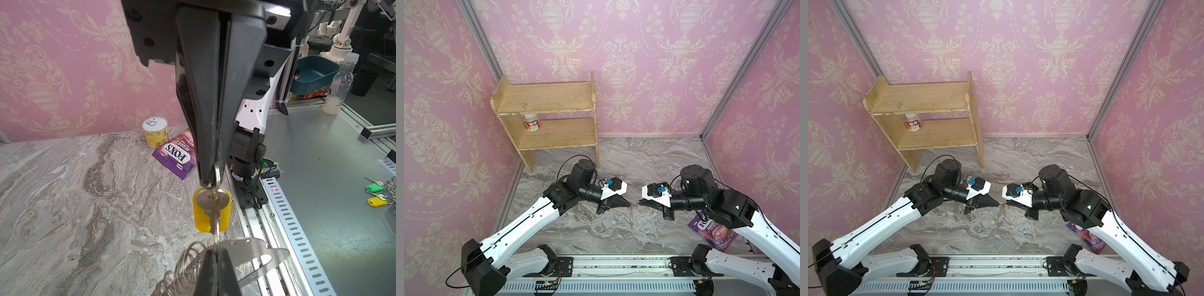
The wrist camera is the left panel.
sensor-to-point at column 152, row 291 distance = 34cm.
camera-to-point at column 300, row 5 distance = 10cm.
depth of the point at column 142, row 9 = 10cm.
more distant of the point at column 298, row 127 / the point at column 80, row 272 = The point at column 298, row 127.
deeper of the point at column 82, row 51 and the point at column 309, row 85 = The point at column 309, row 85.
